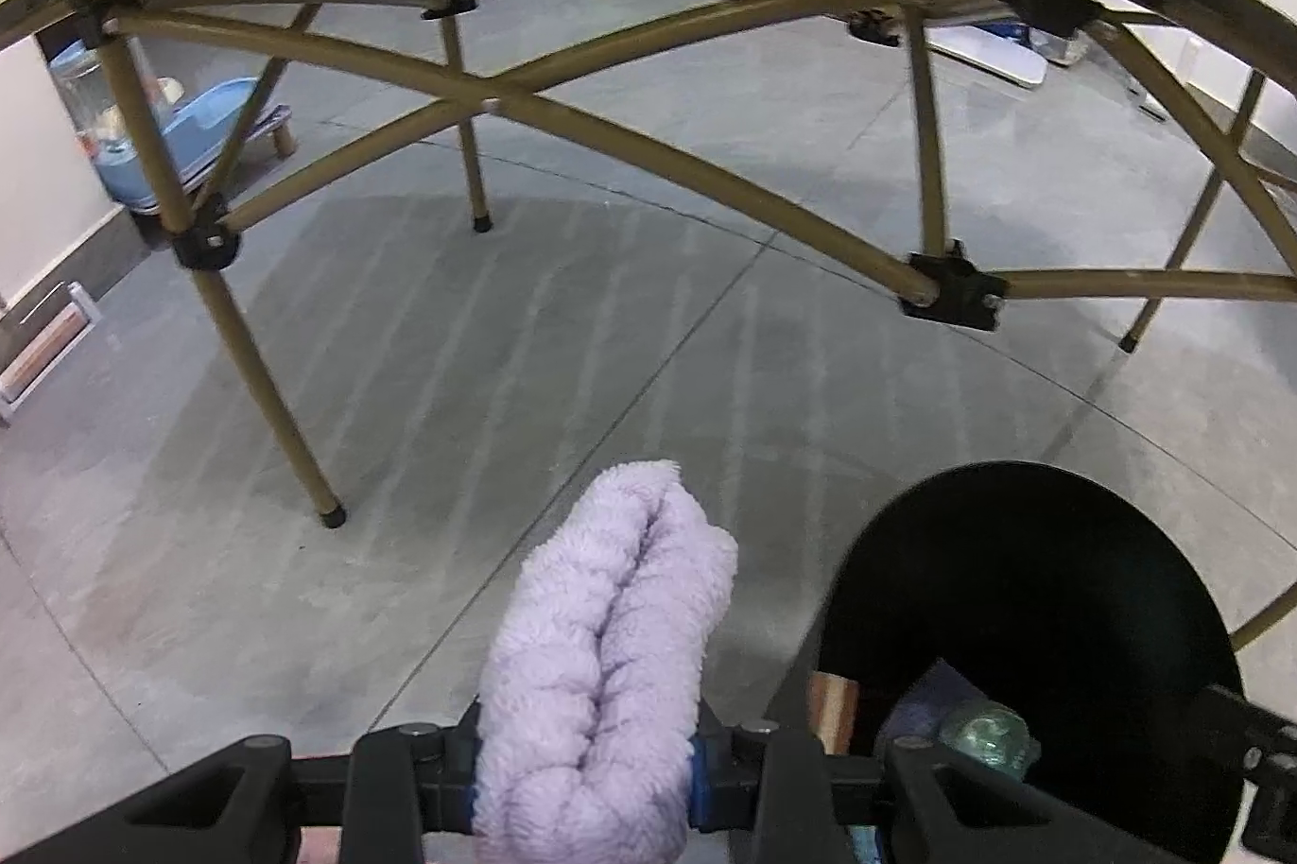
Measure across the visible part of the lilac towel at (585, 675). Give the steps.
Actual span ≈ 3.7 cm
Edge pixels: (487, 657), (697, 696)
Apparent span = √((697 - 487)² + (696 - 657)²) = 214 px
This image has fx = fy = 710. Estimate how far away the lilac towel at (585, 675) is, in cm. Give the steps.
Depth = focal length × actual span / apparent span = 710 × 3.7 / 214 = 12.3 cm
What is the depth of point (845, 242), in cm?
26.5
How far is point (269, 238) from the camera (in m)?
0.85
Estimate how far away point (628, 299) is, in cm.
73.0
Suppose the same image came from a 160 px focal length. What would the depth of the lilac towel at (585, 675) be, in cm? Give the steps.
Depth = focal length × actual span / apparent span = 160 × 3.7 / 214 = 2.8 cm
